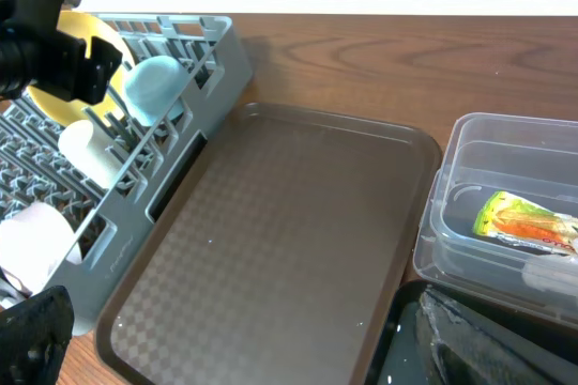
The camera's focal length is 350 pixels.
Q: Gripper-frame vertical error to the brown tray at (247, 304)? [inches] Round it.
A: 8 inches down.
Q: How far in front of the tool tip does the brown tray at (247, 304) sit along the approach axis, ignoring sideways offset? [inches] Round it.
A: About 9 inches.
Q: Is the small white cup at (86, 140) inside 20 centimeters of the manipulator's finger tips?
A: No.
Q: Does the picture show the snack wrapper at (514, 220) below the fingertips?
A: No.
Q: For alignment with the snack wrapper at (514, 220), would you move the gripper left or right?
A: Right.
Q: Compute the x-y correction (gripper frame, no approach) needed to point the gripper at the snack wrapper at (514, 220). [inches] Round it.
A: 10 inches right, then 4 inches down.
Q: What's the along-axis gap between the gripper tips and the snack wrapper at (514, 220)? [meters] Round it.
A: About 0.21 meters.
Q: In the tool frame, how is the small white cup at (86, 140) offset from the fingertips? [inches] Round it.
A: 8 inches left, then 2 inches down, then 15 inches forward.
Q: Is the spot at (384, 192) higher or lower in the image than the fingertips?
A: Higher.
